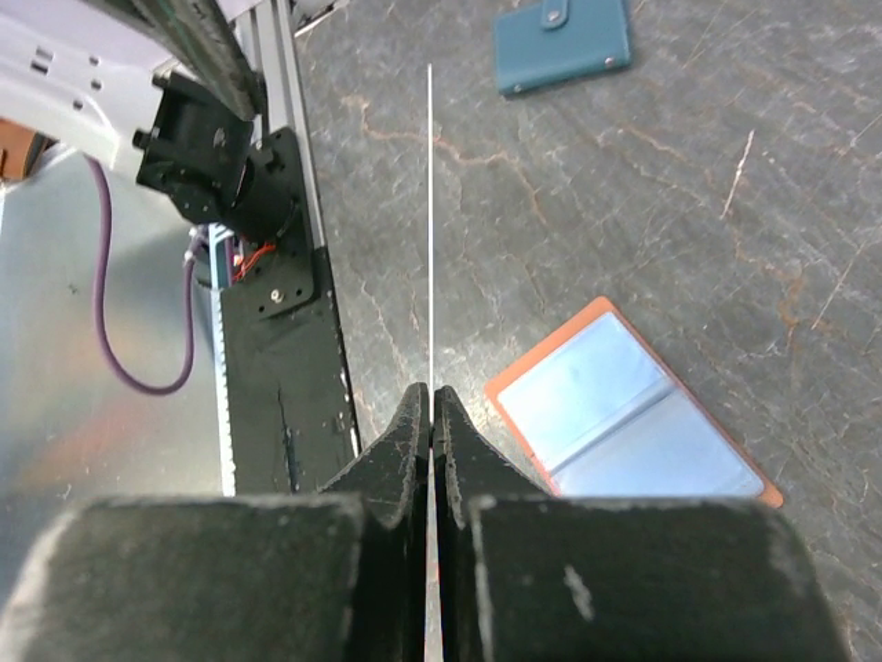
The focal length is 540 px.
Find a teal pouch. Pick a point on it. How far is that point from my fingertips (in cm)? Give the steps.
Where the fingertips would meet: pixel (431, 396), depth ≈ 14.9 cm
Teal pouch: pixel (553, 42), depth ≈ 42.9 cm
Ahead = object depth - fingertip depth = 42.9 - 14.9 = 28.0 cm
Right of the fingertips ≈ 9.4 cm
Down from the fingertips ≈ -25.0 cm
Distance = sqrt(ahead^2 + right^2 + down^2) = sqrt(28.0^2 + 9.4^2 + (-25.0)^2) = 38.7 cm
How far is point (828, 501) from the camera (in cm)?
28.9
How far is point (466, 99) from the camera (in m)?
0.469
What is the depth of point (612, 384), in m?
0.342
